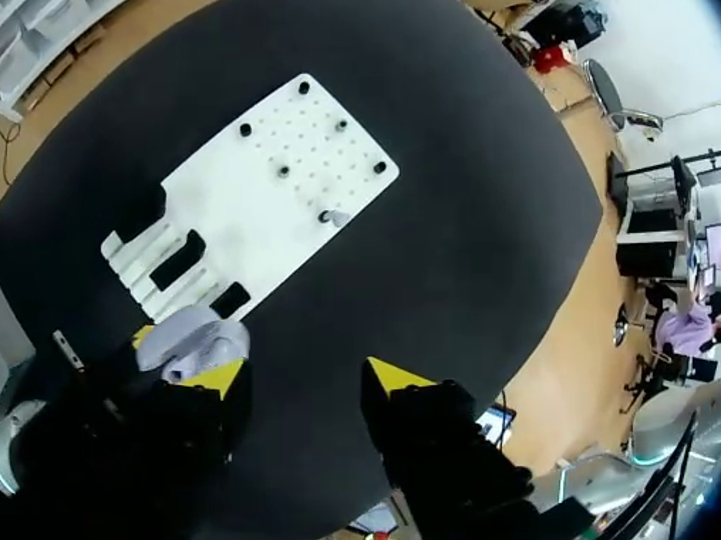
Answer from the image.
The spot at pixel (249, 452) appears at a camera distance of 28.0 centimeters.
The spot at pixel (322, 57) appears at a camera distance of 29.1 centimeters.
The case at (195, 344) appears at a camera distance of 12.4 centimeters.
